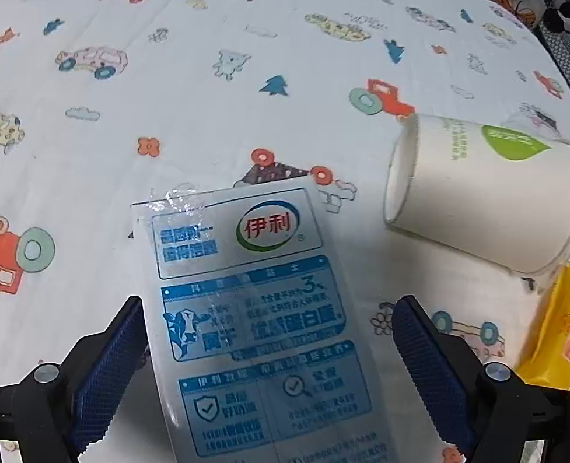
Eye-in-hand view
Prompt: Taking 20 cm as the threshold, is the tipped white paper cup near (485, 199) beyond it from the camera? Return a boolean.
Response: False

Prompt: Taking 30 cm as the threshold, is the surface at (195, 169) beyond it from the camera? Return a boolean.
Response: False

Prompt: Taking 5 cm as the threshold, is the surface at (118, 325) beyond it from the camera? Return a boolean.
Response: True

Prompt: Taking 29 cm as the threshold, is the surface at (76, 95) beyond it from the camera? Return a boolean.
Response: False

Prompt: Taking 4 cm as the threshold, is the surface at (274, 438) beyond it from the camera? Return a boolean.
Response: True

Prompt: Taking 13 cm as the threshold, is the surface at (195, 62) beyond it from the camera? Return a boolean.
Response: True

